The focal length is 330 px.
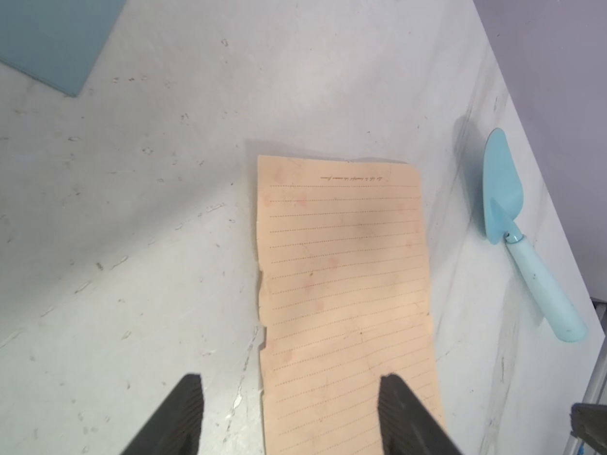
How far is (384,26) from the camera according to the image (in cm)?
24.3

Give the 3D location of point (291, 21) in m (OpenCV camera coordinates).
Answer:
(-0.008, -0.123, 0.201)

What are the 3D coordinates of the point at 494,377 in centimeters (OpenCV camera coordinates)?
(16.6, 12.2, 29.7)

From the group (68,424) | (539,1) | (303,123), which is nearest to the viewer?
(68,424)

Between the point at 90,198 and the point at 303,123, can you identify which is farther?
the point at 303,123

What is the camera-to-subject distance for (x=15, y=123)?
13.0 cm

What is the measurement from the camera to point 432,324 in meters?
0.258

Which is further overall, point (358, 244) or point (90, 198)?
point (358, 244)

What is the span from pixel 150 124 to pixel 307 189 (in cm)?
9.4

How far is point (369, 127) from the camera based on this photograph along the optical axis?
23.1cm

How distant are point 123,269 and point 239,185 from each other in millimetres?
69

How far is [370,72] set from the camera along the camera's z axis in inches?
9.20

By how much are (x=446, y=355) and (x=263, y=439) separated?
0.157 metres

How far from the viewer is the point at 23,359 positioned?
0.131 meters

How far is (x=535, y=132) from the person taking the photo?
14.68 inches

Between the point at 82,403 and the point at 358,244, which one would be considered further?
the point at 358,244

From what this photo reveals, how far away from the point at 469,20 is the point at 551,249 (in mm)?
239

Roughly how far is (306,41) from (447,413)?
0.275 metres

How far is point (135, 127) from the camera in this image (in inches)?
6.05

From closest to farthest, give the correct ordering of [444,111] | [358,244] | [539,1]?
[358,244], [444,111], [539,1]

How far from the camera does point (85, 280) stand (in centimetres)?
14.3

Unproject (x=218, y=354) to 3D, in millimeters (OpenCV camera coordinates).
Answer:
(-44, 61, 172)

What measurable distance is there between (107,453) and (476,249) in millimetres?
288
